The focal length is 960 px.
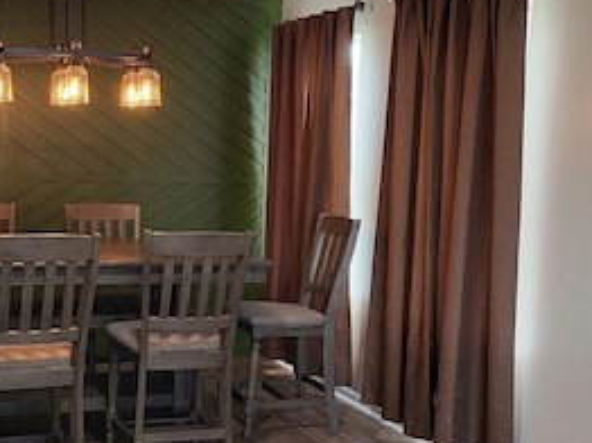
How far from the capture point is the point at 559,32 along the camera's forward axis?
151 inches

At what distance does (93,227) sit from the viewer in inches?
213

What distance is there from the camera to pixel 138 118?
6.13m

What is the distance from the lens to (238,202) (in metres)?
6.43

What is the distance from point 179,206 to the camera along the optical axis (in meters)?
6.26

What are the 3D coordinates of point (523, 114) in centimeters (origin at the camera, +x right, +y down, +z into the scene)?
(89, -42, 394)

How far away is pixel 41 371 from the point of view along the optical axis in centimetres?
358

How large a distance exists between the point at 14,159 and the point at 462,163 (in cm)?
292

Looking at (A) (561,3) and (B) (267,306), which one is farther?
(B) (267,306)

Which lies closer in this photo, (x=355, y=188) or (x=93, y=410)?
(x=93, y=410)

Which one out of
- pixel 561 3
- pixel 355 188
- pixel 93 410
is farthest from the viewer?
pixel 355 188

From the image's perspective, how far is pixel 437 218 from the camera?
4.43 meters

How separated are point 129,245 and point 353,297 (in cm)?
134

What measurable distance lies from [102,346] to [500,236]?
9.13 ft

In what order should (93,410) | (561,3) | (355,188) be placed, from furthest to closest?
(355,188) → (93,410) → (561,3)

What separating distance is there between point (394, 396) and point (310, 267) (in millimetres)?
793

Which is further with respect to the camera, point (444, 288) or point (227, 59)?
point (227, 59)

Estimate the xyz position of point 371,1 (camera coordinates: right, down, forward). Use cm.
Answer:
(39, -117, 523)

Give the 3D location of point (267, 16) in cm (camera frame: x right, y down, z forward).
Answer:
(-19, -134, 638)

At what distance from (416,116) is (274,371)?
6.52 feet

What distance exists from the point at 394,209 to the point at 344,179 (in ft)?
2.27

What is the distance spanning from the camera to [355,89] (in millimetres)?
5354

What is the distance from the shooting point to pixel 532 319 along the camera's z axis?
3943mm
